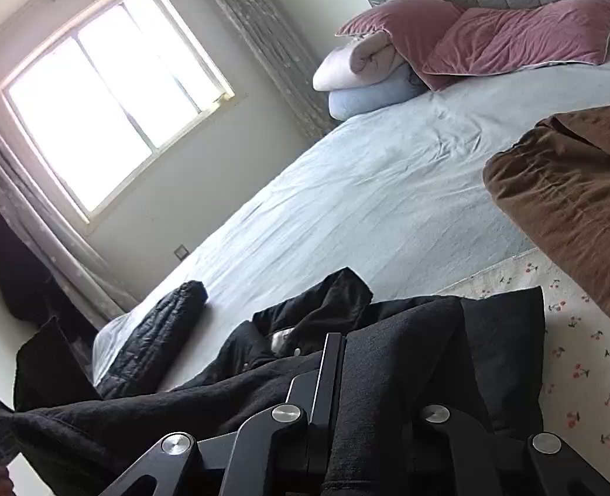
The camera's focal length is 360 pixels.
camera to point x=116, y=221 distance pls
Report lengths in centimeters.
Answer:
approximately 207.0 cm
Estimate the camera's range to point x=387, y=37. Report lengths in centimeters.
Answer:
approximately 108.1 cm
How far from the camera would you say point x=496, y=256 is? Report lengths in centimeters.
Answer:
approximately 39.3 cm
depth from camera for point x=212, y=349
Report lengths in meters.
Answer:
approximately 0.665 m
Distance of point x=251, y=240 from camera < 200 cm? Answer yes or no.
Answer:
yes
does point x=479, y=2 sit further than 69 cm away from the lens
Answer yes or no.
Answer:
yes
